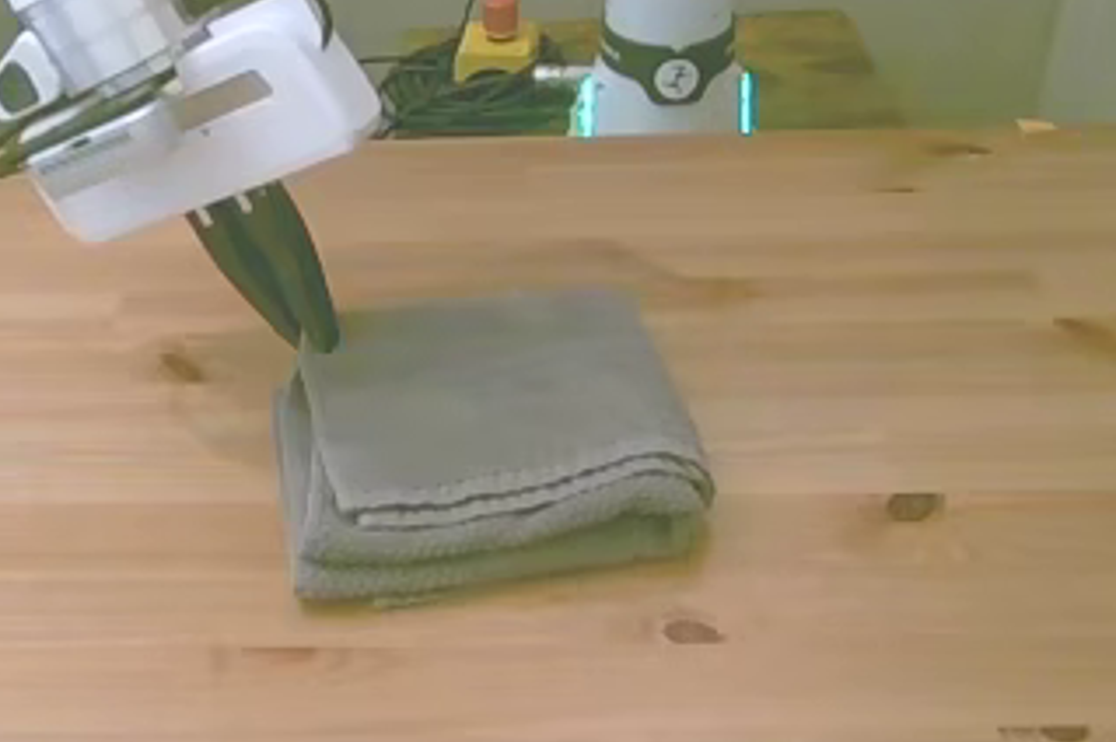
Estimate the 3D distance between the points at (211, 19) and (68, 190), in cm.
14.2
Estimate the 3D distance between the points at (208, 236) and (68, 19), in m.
0.138
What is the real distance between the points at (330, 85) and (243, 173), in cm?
7.2
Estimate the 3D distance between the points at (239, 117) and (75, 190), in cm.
12.4
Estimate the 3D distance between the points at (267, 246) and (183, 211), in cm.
5.0
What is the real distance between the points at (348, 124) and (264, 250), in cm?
10.1
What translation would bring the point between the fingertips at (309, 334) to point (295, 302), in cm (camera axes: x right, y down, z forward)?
-0.5, -1.8, -2.3
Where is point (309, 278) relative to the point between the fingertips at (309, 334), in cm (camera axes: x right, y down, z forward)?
0.2, -3.1, -1.8
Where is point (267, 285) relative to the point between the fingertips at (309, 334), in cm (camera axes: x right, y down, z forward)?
-2.1, -2.7, -1.1
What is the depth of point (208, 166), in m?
0.680
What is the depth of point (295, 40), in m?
0.628
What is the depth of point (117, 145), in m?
0.697
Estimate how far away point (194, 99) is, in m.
0.665
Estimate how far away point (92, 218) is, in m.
0.731
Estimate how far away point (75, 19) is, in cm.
63.2
